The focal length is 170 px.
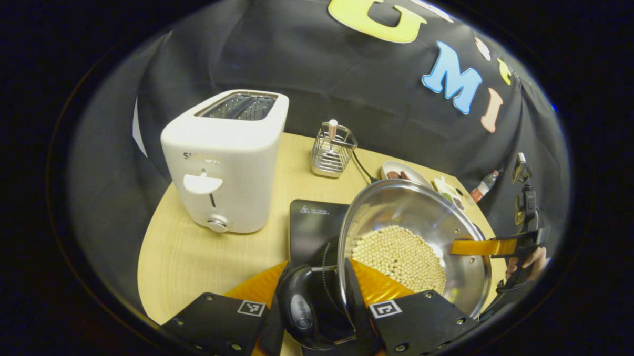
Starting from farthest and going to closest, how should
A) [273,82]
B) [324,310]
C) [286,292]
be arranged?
[273,82], [324,310], [286,292]

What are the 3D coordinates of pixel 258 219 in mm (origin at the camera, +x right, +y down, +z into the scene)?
(-77, 60, 204)

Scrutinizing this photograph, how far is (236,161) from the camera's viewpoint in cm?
12.6

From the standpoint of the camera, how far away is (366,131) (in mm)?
561

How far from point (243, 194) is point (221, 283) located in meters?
0.145

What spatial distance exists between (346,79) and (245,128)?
0.431m

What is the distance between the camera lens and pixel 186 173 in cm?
12.1

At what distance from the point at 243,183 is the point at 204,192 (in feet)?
0.126

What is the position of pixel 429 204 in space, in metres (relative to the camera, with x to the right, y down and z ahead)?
(0.196, 0.050, 0.242)

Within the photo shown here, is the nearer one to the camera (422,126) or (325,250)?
(325,250)

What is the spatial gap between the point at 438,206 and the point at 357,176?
0.776ft

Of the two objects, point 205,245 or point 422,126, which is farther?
point 422,126

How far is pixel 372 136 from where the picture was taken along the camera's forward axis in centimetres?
57.9

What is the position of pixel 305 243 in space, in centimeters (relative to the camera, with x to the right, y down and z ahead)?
(-1.4, 9.2, 19.5)

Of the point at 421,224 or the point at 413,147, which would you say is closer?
the point at 421,224

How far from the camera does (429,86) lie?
43.5 cm

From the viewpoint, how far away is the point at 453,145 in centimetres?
65.0

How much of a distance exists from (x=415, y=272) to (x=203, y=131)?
1.029 feet

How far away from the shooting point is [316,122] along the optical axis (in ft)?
1.688

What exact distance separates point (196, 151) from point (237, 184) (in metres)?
0.052

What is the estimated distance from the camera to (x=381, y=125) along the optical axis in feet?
1.806

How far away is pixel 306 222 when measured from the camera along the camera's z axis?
0.727ft

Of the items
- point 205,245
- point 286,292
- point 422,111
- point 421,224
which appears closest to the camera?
point 286,292
